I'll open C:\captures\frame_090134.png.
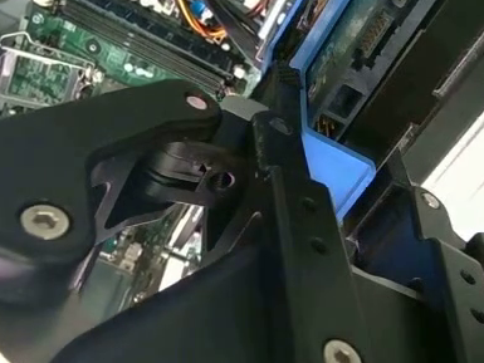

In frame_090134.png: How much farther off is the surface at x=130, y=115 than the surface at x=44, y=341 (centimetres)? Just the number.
2.9
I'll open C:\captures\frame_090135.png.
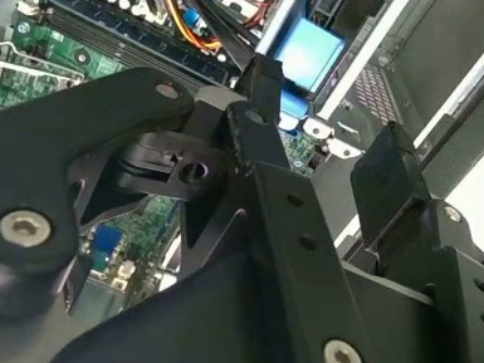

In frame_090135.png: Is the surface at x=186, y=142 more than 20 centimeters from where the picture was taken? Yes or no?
no
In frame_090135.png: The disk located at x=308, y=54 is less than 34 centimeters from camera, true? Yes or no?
yes
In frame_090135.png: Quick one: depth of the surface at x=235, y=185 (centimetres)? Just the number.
9.6
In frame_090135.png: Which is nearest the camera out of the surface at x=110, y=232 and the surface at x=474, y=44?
surface at x=474, y=44
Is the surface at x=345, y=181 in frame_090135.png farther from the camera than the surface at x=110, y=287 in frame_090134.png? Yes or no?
no
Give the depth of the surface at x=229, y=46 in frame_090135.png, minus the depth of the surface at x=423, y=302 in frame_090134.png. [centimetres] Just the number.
19.6
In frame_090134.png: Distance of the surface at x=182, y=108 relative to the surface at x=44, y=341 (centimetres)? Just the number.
5.3
